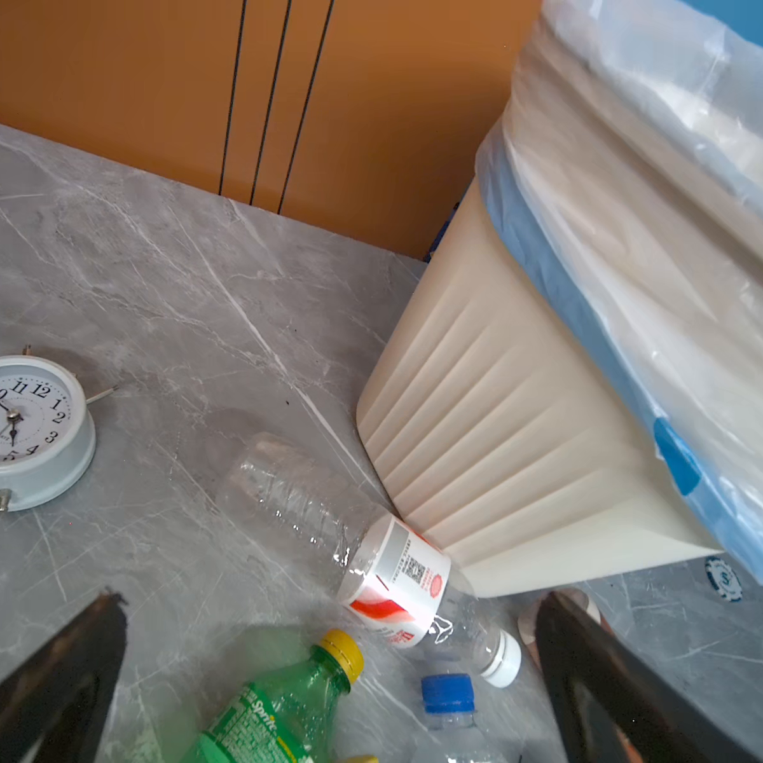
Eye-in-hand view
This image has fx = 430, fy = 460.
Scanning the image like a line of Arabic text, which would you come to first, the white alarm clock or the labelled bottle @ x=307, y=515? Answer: the labelled bottle
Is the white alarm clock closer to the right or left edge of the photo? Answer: left
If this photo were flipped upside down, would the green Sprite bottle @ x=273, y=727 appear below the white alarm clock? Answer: no
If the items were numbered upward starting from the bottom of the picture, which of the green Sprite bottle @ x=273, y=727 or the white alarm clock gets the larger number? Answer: the white alarm clock
